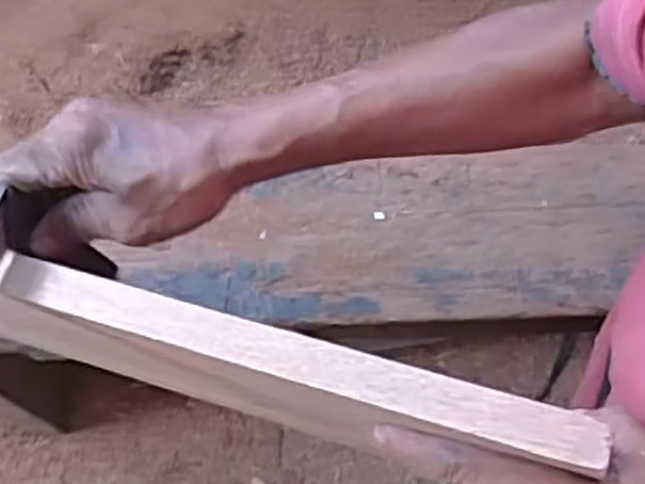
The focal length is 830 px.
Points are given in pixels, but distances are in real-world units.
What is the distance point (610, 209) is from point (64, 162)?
55.4 cm

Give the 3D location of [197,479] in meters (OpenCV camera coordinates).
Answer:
(-0.195, 0.374, 1.427)

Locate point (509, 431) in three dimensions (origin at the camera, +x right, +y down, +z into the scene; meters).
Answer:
(0.082, 0.081, 0.368)

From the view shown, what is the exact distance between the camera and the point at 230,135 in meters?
0.442

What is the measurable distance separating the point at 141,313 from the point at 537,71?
23.9cm

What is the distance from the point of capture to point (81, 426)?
4.645 ft

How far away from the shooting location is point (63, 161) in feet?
1.407

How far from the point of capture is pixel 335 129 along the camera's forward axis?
1.459 ft

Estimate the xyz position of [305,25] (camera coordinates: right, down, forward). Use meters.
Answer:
(-0.022, -0.276, 1.036)

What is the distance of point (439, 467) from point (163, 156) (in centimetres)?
20.5

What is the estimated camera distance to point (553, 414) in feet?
1.199

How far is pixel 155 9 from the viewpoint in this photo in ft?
3.462

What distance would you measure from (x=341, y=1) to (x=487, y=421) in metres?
0.775

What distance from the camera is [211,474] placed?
1428 mm

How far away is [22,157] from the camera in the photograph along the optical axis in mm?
429

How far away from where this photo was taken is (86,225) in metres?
0.458
